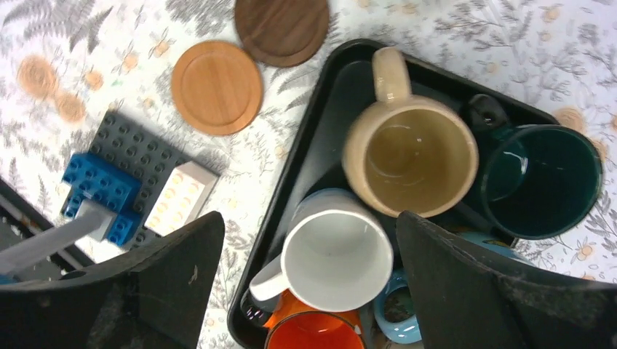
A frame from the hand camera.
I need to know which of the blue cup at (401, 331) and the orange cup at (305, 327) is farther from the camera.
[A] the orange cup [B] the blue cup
A
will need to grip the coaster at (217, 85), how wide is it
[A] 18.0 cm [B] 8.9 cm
B
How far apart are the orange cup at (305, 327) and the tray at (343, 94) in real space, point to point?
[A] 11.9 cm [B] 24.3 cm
B
